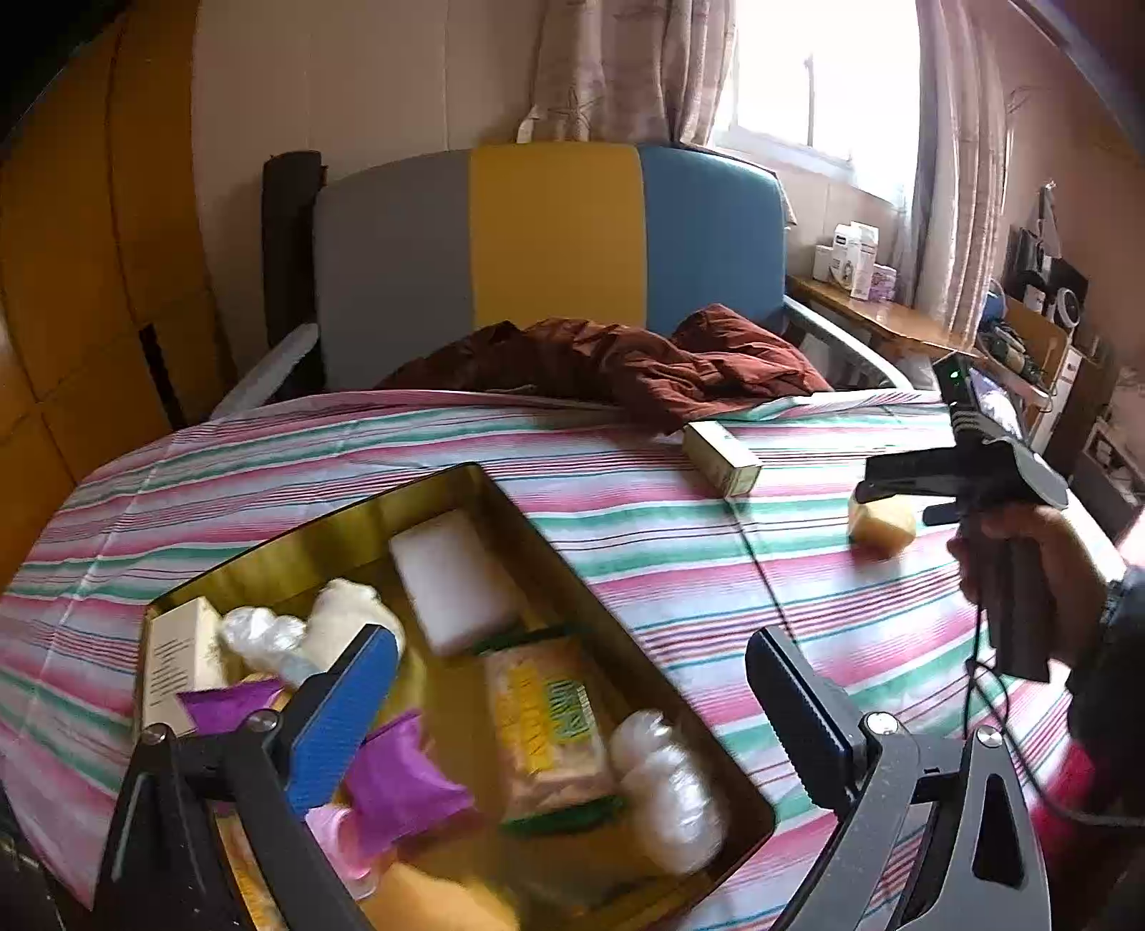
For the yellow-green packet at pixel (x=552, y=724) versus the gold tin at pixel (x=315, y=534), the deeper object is the gold tin.
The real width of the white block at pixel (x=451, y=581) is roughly 6 centimeters.
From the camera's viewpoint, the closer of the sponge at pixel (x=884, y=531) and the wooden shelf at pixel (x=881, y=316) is the sponge.
